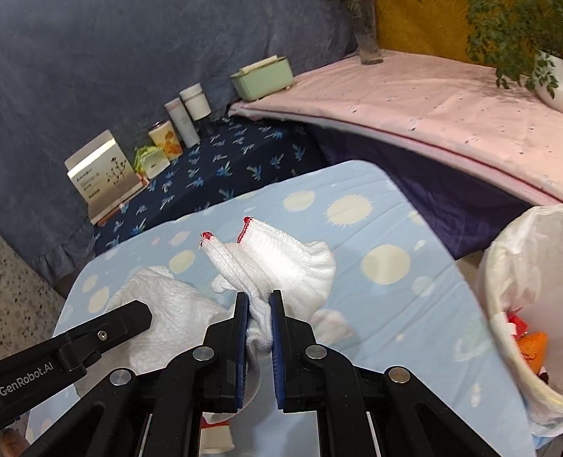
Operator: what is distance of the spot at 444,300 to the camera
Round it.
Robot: 22 cm
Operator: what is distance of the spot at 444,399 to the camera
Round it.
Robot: 16 cm
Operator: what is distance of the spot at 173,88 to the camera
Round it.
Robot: 82 cm
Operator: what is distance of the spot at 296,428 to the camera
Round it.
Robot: 18 cm
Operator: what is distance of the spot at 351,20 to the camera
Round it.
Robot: 81 cm
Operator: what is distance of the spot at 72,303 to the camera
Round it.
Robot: 43 cm
